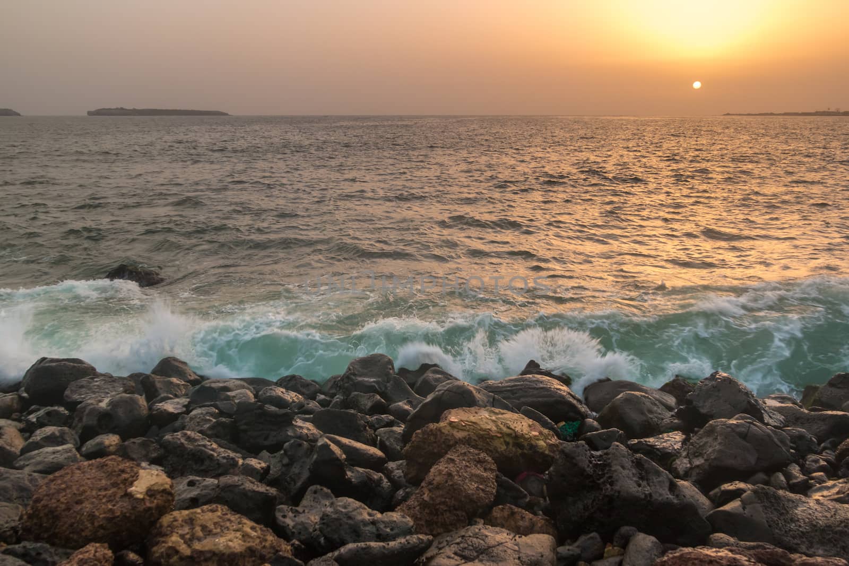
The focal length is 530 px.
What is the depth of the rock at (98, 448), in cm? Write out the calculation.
Opposite edges: (79, 452), (121, 440)
Actual span ≈ 40.3 cm
Span in the image = √((121 - 79)² + (452 - 440)²) = 44 px
Depth = focal length × actual span / span in the image = 530 × 40.3 / 44 = 485.4 cm
